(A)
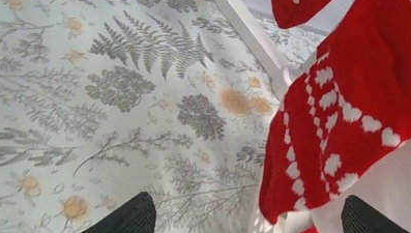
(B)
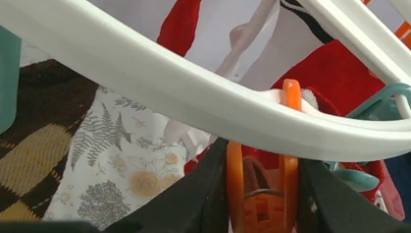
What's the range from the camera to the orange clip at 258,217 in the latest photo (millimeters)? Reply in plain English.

It's about 128 mm away.

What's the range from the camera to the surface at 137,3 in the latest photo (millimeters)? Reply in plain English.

Somewhere near 575 mm.

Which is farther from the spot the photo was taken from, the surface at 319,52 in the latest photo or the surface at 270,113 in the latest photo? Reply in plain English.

The surface at 319,52 in the latest photo lies farther out.

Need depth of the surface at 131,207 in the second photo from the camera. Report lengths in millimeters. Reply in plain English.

Depth: 537 mm.

